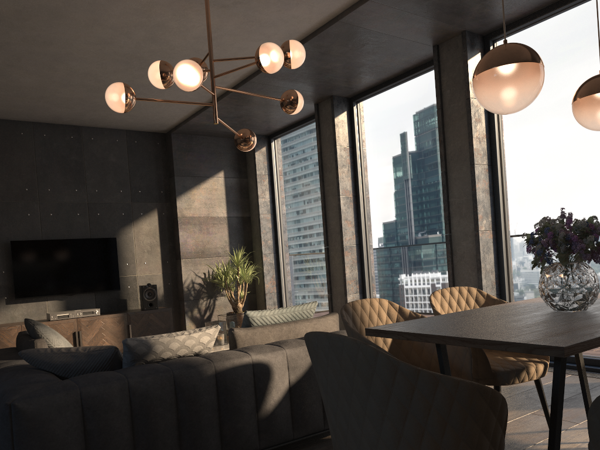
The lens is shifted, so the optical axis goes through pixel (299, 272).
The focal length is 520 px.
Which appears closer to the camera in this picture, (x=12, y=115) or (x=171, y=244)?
(x=12, y=115)

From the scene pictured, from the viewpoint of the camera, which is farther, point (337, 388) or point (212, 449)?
point (212, 449)

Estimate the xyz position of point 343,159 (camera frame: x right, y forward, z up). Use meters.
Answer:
(0.52, 6.27, 1.37)

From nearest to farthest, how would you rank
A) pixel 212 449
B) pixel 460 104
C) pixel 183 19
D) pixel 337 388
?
pixel 337 388 → pixel 212 449 → pixel 183 19 → pixel 460 104

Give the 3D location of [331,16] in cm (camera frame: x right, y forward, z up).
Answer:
(26, 430, 213)

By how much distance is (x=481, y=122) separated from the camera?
4.73 metres

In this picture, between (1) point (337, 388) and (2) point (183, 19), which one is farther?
(2) point (183, 19)

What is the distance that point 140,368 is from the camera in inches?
95.5

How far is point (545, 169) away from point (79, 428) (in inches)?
161

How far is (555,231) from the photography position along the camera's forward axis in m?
1.97

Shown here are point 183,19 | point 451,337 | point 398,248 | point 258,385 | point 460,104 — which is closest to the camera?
point 451,337

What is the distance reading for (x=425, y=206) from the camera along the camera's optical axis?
555cm

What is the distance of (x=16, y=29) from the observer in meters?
4.13

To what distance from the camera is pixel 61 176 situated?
673 centimetres

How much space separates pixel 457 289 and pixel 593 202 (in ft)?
6.55

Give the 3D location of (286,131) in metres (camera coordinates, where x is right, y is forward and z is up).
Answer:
(-0.19, 7.51, 2.04)

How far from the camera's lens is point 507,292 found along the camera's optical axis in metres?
4.79

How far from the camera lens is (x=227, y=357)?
2.63 m

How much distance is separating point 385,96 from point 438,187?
1.31 meters

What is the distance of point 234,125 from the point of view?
7.23 m

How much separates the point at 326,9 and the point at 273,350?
291 cm

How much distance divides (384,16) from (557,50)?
1.46 meters

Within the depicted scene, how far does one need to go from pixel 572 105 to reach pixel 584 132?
7.24 feet
